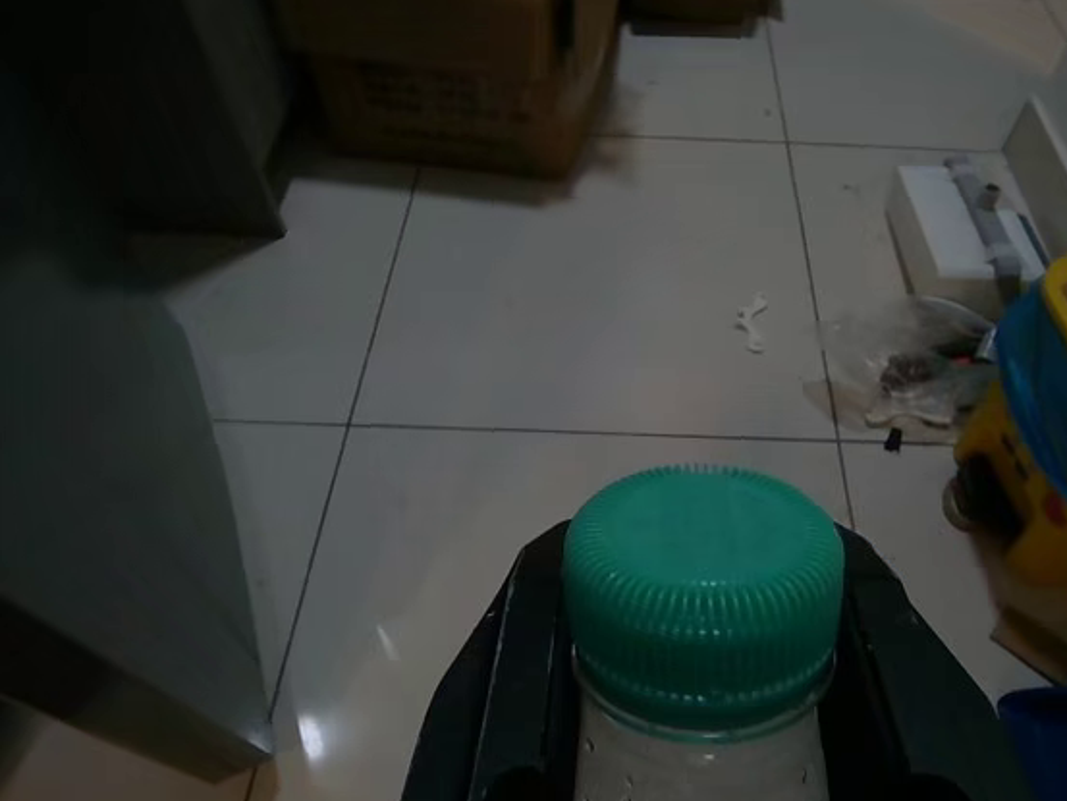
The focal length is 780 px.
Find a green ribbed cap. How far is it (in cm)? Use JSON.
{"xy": [705, 572], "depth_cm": 6.7}
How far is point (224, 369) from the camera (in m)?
0.939
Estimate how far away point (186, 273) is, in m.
1.020
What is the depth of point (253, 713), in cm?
69.8
